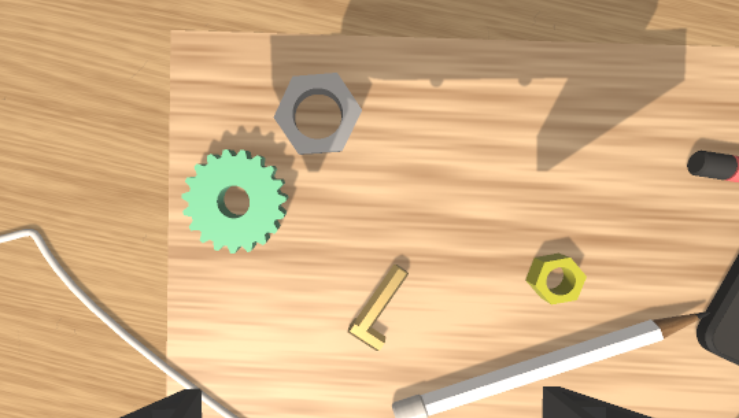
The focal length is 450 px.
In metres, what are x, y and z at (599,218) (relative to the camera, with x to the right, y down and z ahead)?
(0.101, 0.004, 0.221)

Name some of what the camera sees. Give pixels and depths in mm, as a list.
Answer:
- gear (215, 209): 188 mm
- pencil (539, 367): 215 mm
- nut (311, 89): 187 mm
- hex key (376, 309): 207 mm

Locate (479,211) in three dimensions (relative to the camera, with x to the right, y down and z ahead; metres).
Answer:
(0.048, 0.001, 0.215)

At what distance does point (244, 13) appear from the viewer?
0.639ft

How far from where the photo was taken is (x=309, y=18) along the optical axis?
0.650 feet

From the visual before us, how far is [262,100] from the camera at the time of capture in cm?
19.9

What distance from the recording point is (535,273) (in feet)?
0.70

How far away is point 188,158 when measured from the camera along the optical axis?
19.8 cm

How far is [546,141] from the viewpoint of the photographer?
0.21m

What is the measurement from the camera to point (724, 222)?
22.7cm

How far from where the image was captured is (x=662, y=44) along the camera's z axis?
216mm
